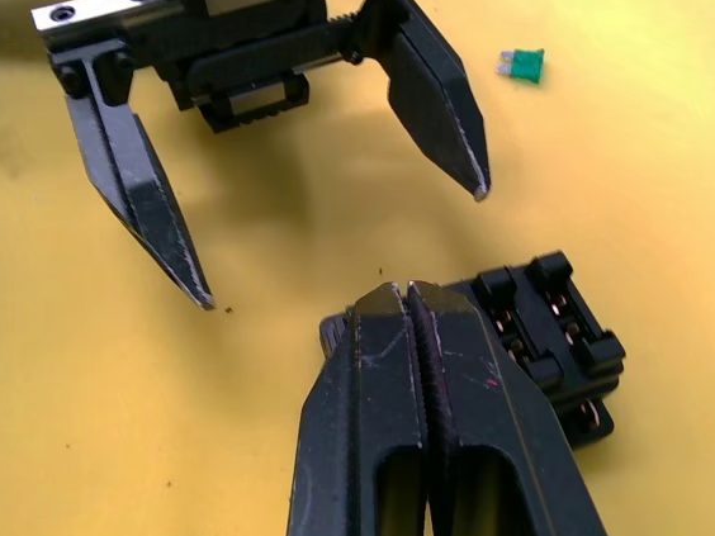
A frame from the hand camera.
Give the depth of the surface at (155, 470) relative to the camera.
Approx. 12.4 cm
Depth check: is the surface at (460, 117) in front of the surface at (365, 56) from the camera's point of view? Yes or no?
Yes
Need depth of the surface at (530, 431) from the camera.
Approx. 6.2 cm
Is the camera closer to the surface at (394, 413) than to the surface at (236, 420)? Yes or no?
Yes
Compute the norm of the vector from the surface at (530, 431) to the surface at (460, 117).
Approx. 10.0 cm
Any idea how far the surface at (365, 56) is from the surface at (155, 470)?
Approx. 13.9 cm
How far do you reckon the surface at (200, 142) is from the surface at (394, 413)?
Approx. 14.8 cm
